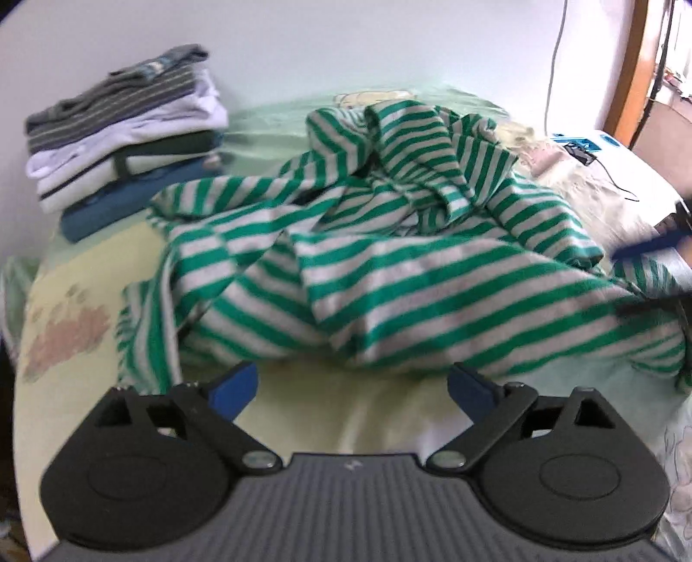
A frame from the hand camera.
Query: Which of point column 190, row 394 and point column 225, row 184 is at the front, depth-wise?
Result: point column 190, row 394
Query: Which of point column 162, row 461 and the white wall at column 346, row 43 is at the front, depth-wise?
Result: point column 162, row 461
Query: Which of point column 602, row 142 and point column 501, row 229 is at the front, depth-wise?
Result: point column 501, row 229
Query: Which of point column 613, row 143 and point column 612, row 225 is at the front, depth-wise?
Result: point column 612, row 225
